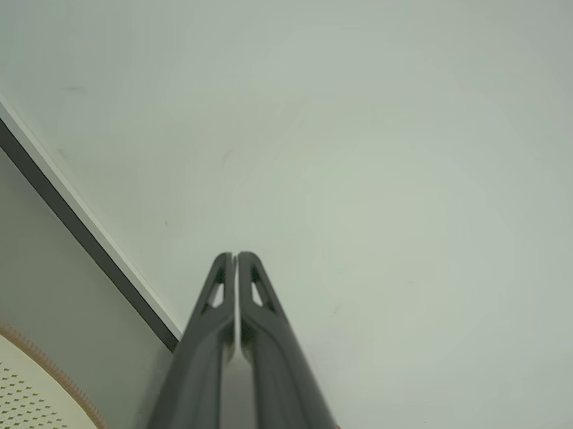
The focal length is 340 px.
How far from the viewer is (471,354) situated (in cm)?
86.1

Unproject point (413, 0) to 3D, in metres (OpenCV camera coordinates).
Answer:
(0.168, -0.290, 0.500)

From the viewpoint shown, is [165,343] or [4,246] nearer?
[4,246]

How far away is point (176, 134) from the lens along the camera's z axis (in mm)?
566

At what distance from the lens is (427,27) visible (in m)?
0.518

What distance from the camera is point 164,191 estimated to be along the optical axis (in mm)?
616

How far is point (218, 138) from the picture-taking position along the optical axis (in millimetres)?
573

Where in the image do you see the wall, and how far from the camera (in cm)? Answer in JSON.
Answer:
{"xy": [406, 144], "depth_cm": 60.0}

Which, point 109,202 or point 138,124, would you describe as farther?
point 109,202

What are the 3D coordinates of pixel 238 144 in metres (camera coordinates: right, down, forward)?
(-0.082, -0.121, 0.582)

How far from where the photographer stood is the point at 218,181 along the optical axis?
613 mm

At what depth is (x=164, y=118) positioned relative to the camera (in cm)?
55.1

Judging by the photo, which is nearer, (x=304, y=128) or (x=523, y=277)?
(x=304, y=128)

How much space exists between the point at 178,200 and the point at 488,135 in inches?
20.95

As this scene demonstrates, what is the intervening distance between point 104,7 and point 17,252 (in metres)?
0.421

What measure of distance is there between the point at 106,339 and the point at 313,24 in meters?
0.679

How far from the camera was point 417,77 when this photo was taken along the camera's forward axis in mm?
549

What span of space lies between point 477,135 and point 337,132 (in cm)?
22.0
